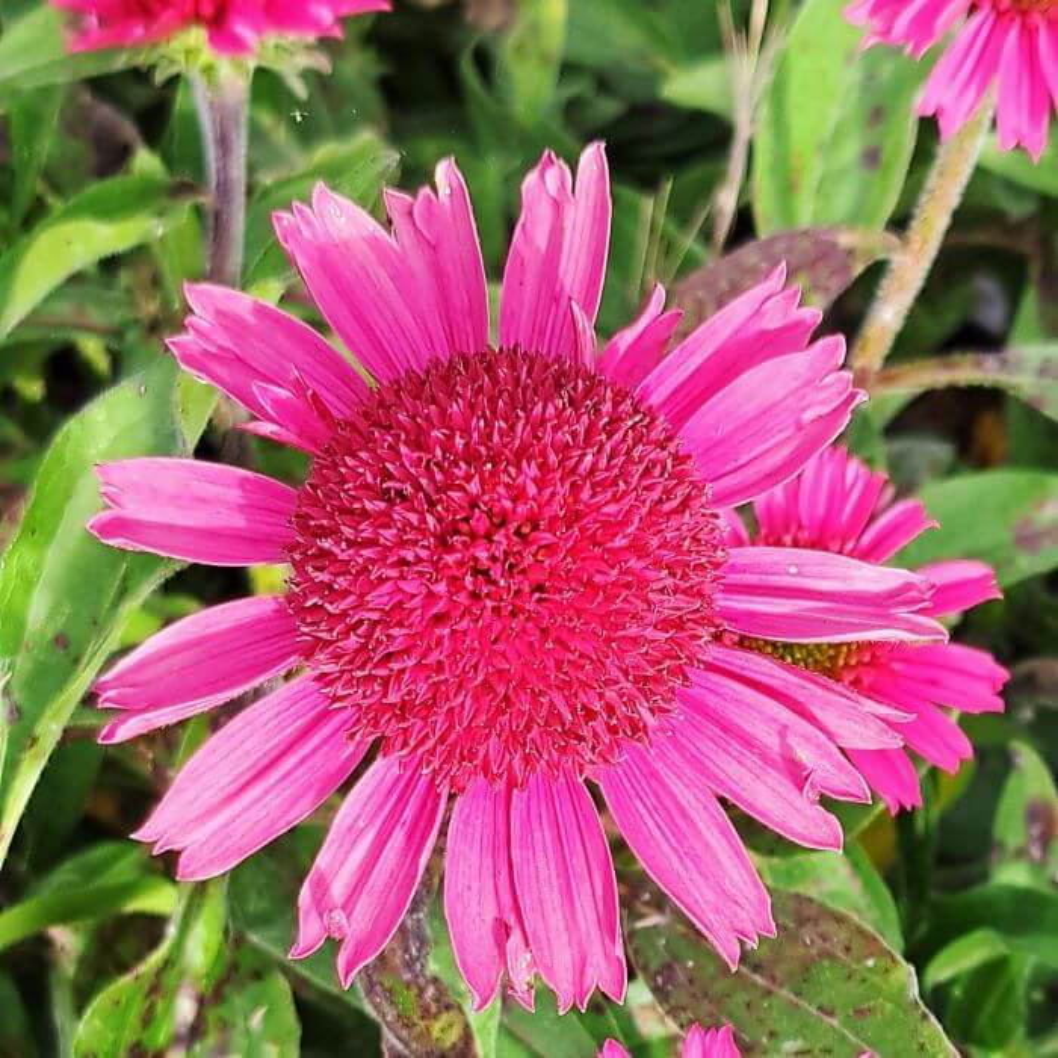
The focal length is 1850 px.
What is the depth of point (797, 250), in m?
0.213
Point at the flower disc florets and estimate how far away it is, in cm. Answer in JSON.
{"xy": [504, 567], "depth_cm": 17.3}
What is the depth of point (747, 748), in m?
0.186
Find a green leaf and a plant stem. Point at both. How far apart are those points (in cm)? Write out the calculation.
Green leaf: pixel (788, 983), depth ≈ 19.8 cm
Plant stem: pixel (919, 245), depth ≈ 22.2 cm
Offset across the image ≈ 8.5 cm
Depth offset = 22.2 − 19.8 = 2.4 cm
Distance = √(offset across the image² + depth offset²) = √(8.5² + 2.4²) = 8.8 cm
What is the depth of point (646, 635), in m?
0.179
